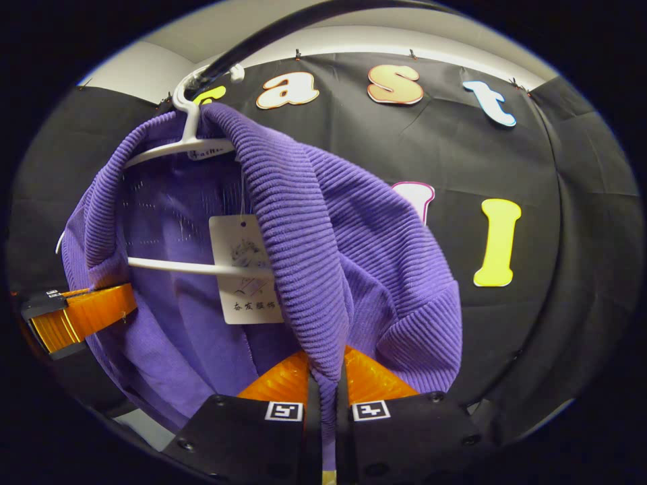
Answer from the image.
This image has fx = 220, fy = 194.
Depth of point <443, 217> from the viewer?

48.8cm.

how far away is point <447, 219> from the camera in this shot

48.6cm.

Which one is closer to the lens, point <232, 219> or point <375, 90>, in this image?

Point <232, 219>.

